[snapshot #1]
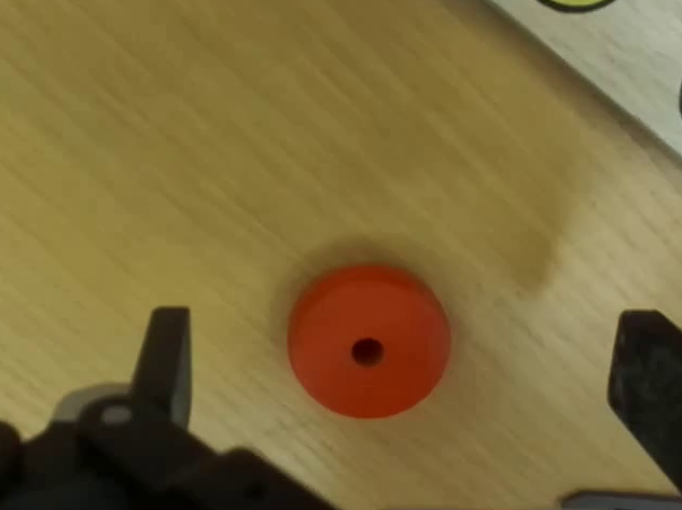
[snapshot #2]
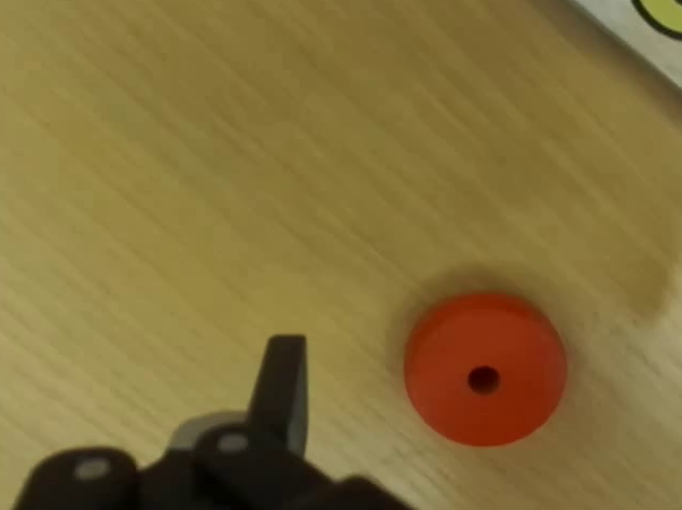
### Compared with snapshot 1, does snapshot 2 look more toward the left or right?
Left

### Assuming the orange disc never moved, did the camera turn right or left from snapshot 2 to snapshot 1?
Right

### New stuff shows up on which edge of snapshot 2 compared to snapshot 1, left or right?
Left

